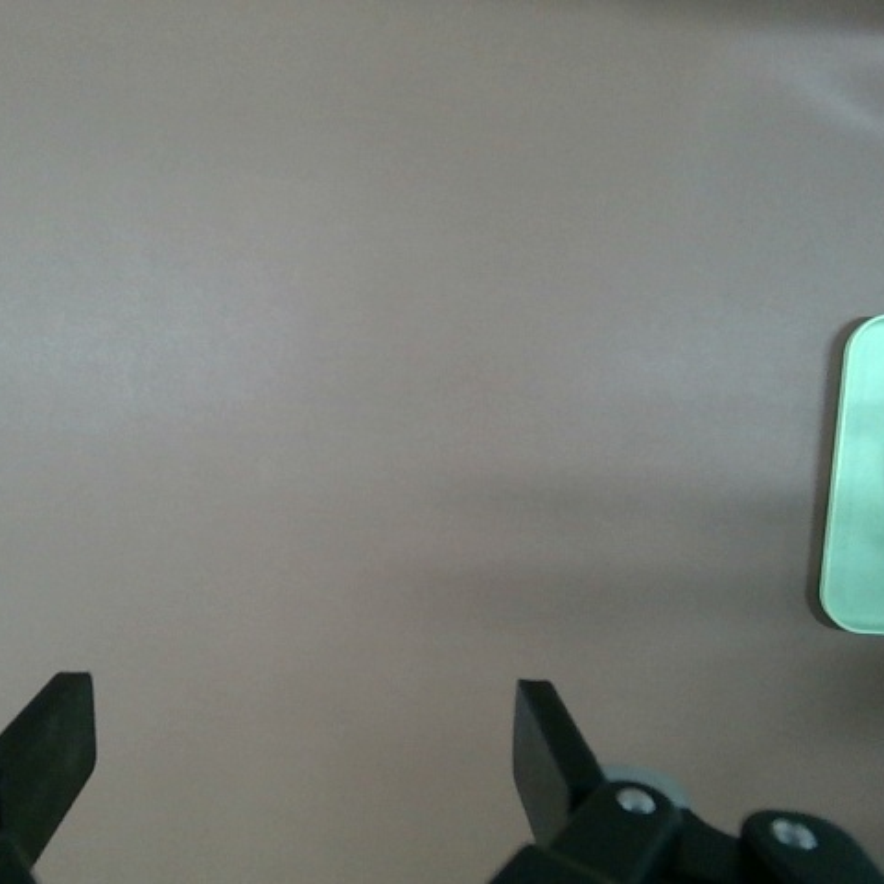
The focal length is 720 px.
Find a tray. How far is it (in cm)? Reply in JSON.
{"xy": [877, 481], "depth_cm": 59.3}
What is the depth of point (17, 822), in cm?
11.9
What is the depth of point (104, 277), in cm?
58.8
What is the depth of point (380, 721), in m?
0.60
